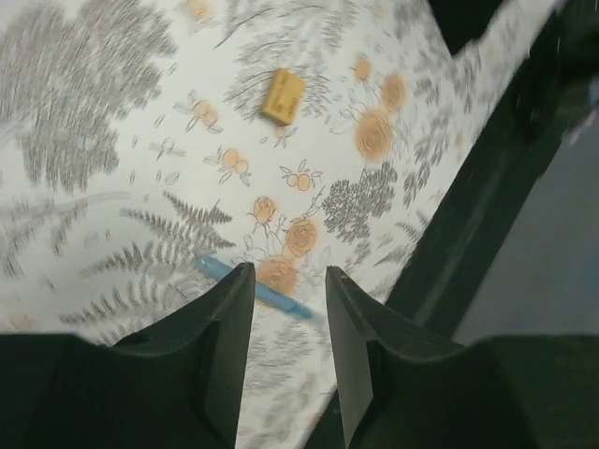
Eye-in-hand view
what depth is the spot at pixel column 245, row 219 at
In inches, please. 10.3 inches
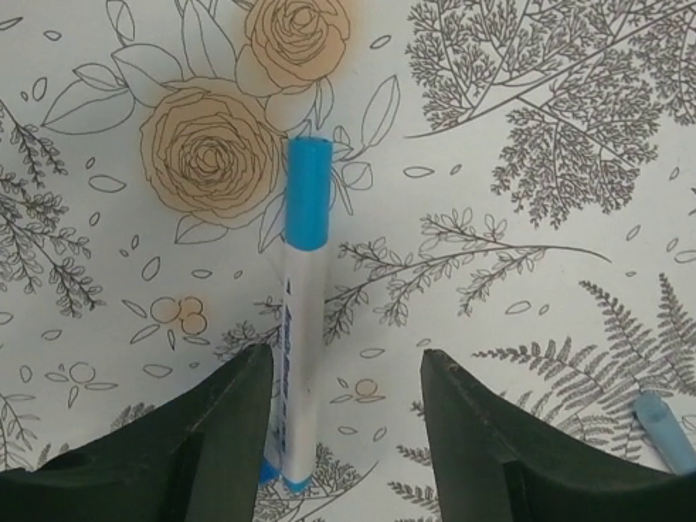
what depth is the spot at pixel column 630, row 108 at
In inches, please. 6.5 inches
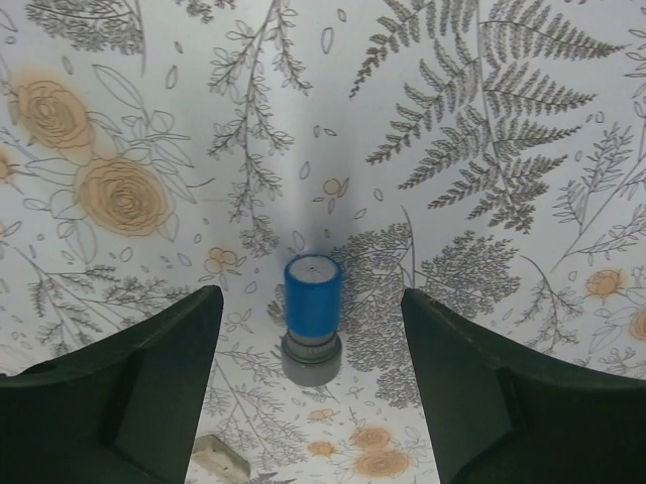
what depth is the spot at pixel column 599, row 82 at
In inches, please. 6.0 inches
